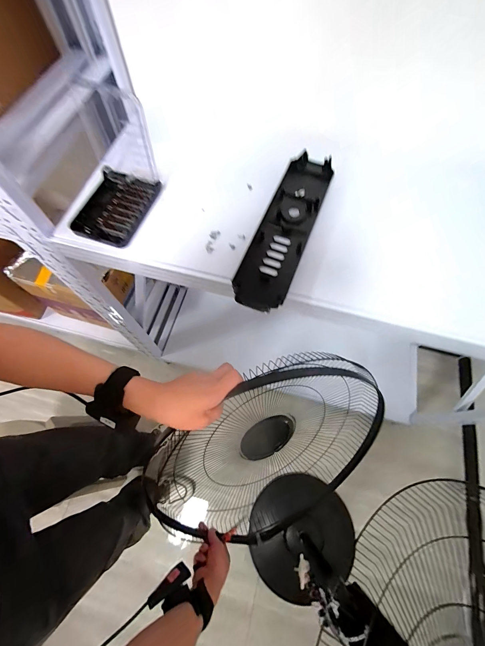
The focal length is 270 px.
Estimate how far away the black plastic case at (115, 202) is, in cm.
49.0
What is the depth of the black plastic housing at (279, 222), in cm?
49.3
